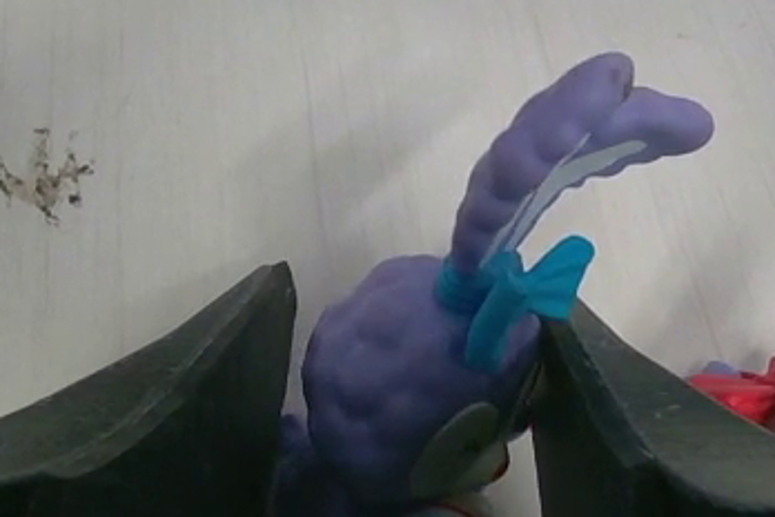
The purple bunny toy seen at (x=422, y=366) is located 1.7 inches from the end effector's fingertips.
